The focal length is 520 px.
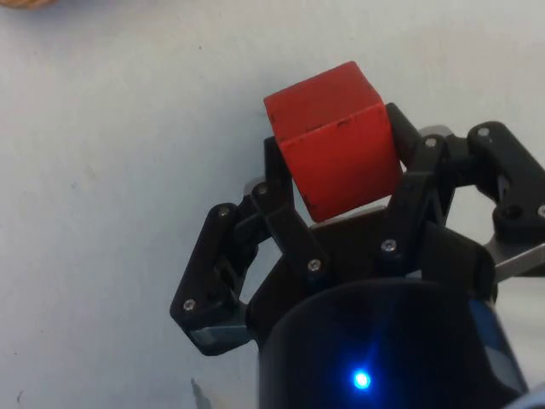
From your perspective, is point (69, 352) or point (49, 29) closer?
point (49, 29)

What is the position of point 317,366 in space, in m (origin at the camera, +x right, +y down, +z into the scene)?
(0.009, 0.033, 0.111)

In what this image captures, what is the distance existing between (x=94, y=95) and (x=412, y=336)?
293 millimetres

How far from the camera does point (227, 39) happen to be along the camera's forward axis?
33.3cm

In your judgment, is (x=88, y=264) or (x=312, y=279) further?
(x=88, y=264)

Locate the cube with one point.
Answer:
(334, 137)

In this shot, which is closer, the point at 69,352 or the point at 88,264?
the point at 88,264

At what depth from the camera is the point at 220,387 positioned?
1.603 feet

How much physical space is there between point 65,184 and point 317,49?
7.83 inches

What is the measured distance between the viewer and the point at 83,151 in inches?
14.13

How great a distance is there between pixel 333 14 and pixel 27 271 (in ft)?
0.964

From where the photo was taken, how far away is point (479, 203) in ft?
1.380

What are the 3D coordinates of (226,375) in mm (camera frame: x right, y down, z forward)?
(-45, 150, 483)

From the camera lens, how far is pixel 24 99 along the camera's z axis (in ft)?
1.104

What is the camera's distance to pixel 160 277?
0.420 meters

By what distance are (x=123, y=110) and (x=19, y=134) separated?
0.071 meters

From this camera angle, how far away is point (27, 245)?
0.391 metres

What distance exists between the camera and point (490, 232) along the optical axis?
0.435 m
